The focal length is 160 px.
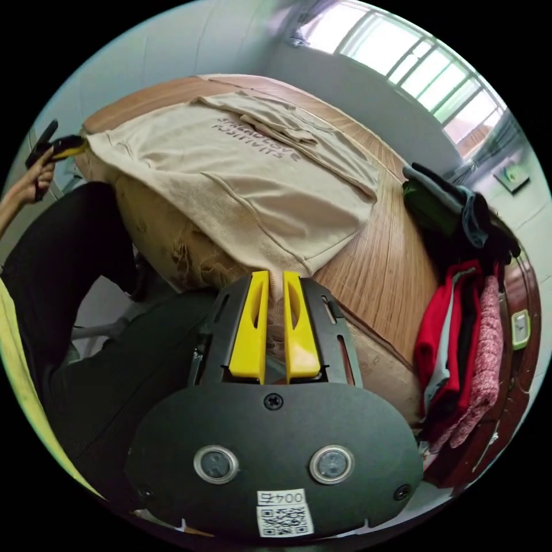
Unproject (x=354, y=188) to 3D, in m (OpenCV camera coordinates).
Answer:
(0.221, -0.265, 0.386)

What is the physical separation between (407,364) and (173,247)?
53.1cm

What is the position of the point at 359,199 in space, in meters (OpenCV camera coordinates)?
(0.226, -0.224, 0.375)

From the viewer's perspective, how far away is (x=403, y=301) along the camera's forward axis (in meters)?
0.32

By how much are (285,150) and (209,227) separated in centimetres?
32.5

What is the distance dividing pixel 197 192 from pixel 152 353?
0.654 ft

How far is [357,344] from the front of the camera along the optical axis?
0.24 m

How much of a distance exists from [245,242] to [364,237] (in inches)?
10.93

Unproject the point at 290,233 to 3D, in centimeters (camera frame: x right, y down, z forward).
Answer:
(2.0, -7.4, 23.9)

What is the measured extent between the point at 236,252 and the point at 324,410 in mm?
191

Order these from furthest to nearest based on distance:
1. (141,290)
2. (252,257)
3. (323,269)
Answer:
1. (141,290)
2. (323,269)
3. (252,257)

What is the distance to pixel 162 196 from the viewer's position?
0.16 metres

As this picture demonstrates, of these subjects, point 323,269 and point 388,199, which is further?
point 388,199

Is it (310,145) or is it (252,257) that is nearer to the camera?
(252,257)

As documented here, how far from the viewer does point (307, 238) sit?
0.828 feet

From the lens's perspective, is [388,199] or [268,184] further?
[388,199]

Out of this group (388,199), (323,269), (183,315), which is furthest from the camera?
(388,199)

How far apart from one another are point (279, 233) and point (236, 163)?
19.2 cm

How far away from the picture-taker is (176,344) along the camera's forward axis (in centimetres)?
13.9

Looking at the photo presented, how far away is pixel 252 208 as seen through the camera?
0.659 ft

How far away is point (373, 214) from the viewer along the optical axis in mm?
386

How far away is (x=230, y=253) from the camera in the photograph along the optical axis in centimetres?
20.0

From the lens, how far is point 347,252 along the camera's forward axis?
29.8 centimetres
